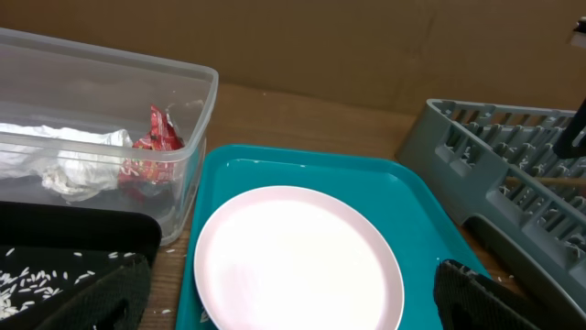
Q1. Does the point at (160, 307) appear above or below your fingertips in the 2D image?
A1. The point at (160, 307) appears below the fingertips in the 2D image.

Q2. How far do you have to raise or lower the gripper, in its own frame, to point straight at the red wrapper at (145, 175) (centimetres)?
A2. The up/down offset of the red wrapper at (145, 175) from the tool axis, in the gripper's frame, is 3.4 centimetres down.

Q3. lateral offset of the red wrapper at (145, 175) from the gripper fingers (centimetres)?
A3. The left/right displacement of the red wrapper at (145, 175) relative to the tool tip is 11.4 centimetres to the left.

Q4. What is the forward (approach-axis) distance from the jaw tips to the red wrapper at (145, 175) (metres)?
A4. In the pointing direction, the distance still to close between the jaws and the red wrapper at (145, 175) is 0.130 metres.

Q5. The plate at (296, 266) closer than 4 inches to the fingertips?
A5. No.

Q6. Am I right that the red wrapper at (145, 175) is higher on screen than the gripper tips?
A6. Yes.

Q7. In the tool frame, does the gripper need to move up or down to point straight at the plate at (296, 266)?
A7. For pointing at the plate at (296, 266), the required vertical shift in the gripper's frame is down.

